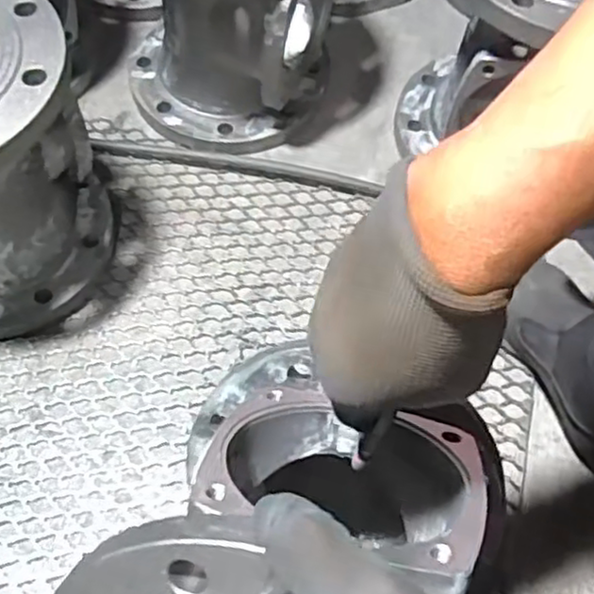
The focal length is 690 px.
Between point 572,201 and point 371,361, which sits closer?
point 572,201

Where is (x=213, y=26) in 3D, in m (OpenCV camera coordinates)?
(-0.093, -0.293, 0.775)

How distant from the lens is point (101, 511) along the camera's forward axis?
24.19 inches

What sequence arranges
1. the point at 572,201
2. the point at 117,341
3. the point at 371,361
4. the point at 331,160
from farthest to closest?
the point at 331,160 > the point at 117,341 > the point at 371,361 > the point at 572,201

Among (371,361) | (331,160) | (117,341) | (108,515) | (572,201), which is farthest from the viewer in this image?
(331,160)

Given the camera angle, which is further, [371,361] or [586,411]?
[586,411]

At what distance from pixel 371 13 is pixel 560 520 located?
27.31 inches

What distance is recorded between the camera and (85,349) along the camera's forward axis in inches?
27.68

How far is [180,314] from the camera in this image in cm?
73.1

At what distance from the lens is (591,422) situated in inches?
24.80

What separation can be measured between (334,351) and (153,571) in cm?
13.1

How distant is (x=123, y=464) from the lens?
25.28 inches

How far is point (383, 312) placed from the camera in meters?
0.29

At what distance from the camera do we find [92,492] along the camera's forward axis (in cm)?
62.4

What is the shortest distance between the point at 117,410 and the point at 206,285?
0.17 m

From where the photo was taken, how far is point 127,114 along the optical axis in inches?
34.14

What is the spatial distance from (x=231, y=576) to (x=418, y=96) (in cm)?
72.0

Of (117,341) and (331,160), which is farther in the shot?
(331,160)

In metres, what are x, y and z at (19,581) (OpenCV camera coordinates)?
(-0.243, 0.249, 0.577)

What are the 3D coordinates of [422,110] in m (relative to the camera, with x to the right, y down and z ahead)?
(0.152, -0.225, 0.879)

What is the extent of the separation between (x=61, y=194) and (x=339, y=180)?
1.042 feet

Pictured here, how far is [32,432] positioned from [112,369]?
0.325ft

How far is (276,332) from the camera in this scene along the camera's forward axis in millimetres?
729
